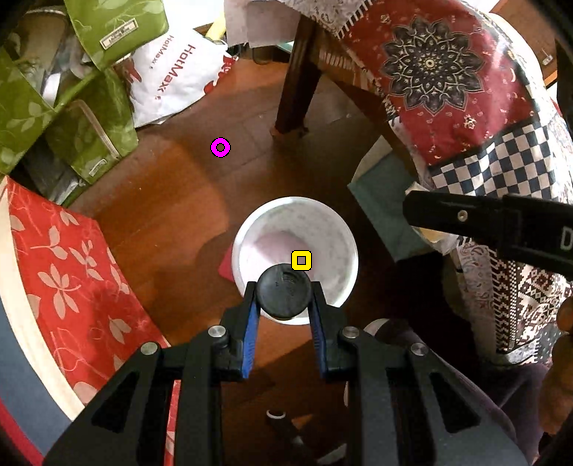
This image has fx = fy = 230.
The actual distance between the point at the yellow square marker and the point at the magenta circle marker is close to 34.7 centimetres.
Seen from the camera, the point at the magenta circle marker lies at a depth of 53.6 centimetres.
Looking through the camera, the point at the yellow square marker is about 47.5 centimetres away.
